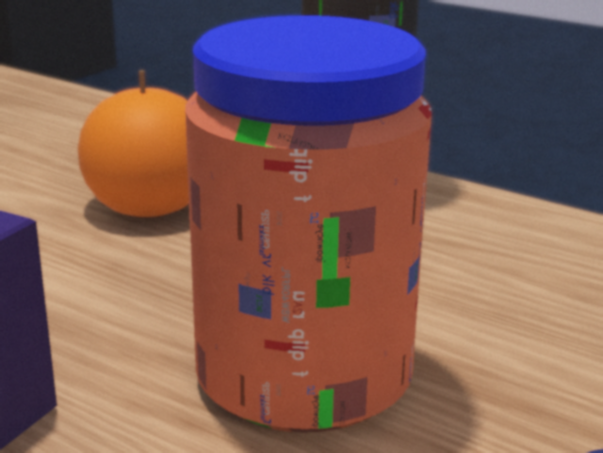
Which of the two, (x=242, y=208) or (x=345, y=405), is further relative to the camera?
(x=345, y=405)

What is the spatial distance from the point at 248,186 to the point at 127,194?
0.556 feet

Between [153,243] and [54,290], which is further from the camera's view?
[153,243]

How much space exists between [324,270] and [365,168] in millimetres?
32

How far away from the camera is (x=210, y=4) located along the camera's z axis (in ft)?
16.49

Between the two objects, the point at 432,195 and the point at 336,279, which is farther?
the point at 432,195

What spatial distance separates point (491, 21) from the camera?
15.647ft

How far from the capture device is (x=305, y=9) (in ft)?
1.43

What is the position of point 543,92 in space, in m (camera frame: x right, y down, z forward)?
(0.926, -0.514, 3.738)

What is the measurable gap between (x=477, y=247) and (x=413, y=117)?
0.538 ft

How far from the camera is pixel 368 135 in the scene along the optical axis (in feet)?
0.88

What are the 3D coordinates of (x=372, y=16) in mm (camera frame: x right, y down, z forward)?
(31, -90, 421)

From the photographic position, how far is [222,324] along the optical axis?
29.9 centimetres

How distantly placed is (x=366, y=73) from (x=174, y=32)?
4.35 metres

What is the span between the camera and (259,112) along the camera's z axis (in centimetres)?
26.6

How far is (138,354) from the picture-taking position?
1.154 ft

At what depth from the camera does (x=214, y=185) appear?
0.28 m
